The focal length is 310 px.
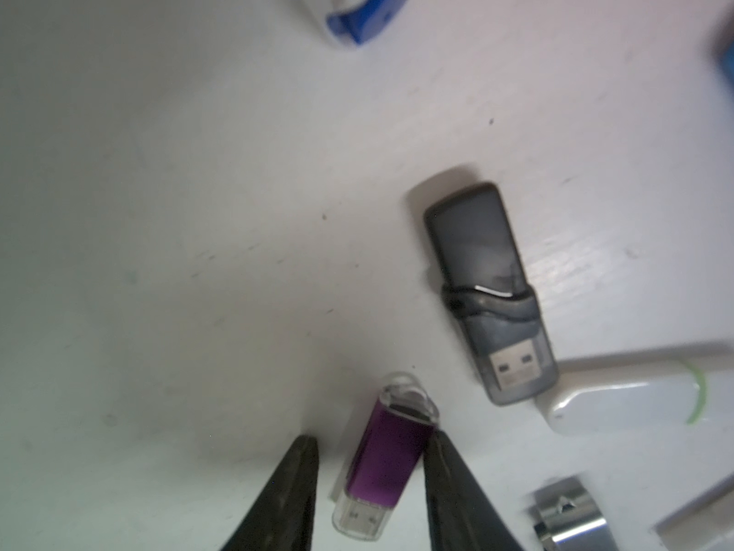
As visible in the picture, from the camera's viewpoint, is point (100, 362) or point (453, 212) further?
point (100, 362)

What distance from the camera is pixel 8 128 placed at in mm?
68

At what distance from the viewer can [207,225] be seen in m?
0.07

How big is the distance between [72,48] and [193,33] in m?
0.03

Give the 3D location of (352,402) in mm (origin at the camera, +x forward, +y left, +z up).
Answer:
(89, 4, -34)

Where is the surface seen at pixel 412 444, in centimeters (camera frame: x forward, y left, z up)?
(8.6, -1.3, -4.4)

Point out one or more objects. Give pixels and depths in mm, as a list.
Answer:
- black drive [485,286]: 70 mm
- white drive [653,397]: 81 mm
- purple drive [385,458]: 88 mm

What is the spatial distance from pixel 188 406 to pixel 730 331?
14.9 cm

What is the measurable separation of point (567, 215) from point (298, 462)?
8.7 cm

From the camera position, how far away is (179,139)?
6.8cm

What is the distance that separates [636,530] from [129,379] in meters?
0.17

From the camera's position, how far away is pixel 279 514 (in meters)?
0.07

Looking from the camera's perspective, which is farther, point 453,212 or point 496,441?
point 496,441

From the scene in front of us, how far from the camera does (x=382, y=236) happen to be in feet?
0.24

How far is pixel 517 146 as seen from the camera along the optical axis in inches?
2.59

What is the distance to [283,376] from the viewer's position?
8.7 centimetres

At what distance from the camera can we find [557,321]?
0.08 metres
